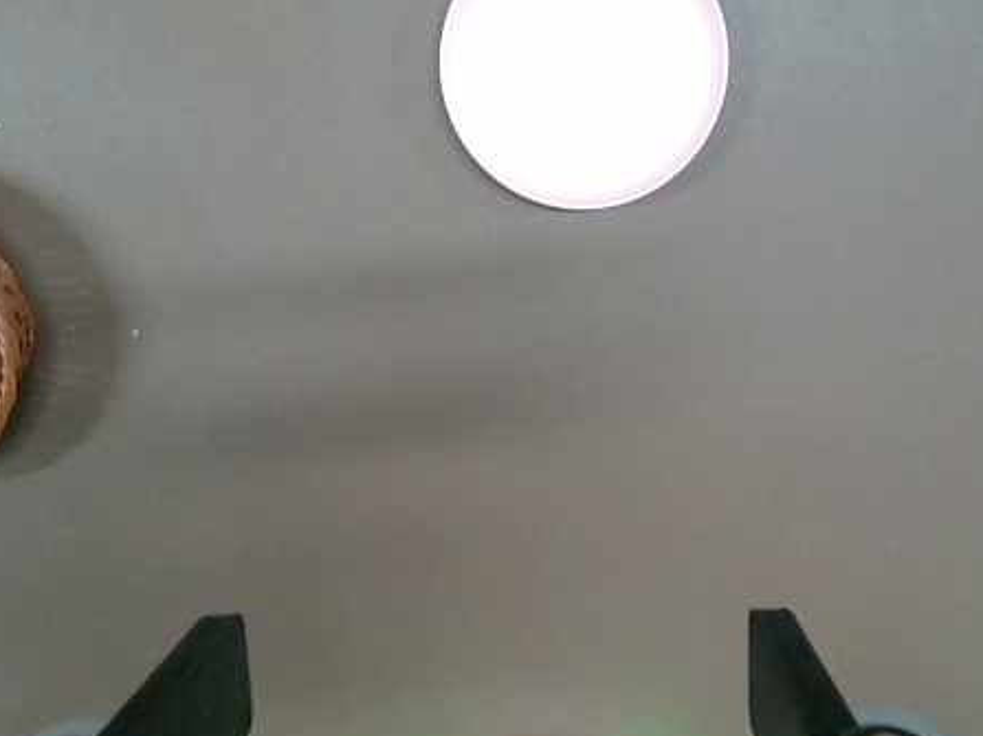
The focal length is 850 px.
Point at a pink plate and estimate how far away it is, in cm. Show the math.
Pixel: (586, 62)
Endpoints: (438, 60), (729, 60)
Size in pixels = 729 - 438 = 291 px
True size ≈ 19.8 cm
Distance = focal length × true size / size in pixels = 850 × 19.8 / 291 = 57.8 cm
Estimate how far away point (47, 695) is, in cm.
72.8
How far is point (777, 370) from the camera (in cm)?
64.5
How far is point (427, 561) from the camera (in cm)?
69.0
